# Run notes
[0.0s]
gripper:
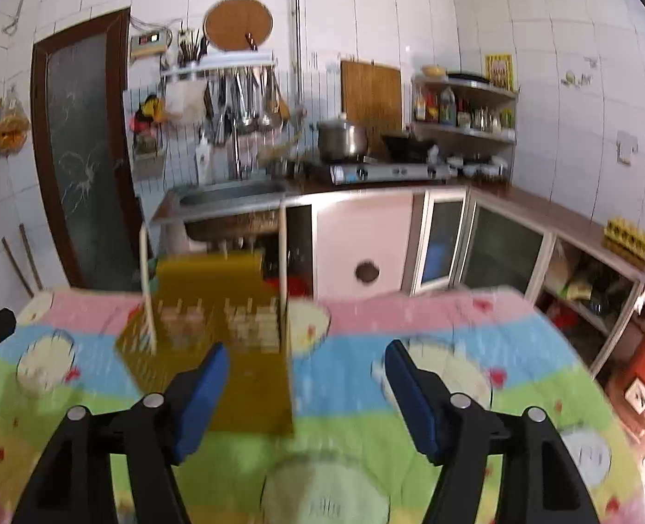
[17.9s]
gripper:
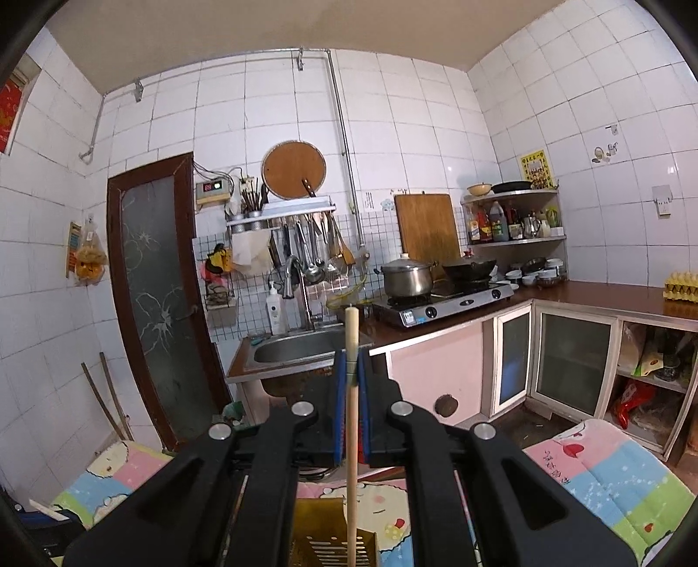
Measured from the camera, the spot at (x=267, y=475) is 49 millimeters away.
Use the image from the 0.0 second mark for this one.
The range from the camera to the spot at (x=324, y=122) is 1225 millimeters.
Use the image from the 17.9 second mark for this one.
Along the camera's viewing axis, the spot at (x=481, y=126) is 1799 millimeters out.
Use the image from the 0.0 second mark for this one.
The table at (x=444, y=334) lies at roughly 368 millimeters from the camera.
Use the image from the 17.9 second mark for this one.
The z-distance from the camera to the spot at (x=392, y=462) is 66 millimeters.
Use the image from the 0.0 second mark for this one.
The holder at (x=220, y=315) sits 265 millimeters from the camera.
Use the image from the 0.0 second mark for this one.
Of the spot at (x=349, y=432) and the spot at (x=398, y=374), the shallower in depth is the spot at (x=398, y=374).
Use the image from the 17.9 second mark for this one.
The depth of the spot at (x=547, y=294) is 1221 millimeters.
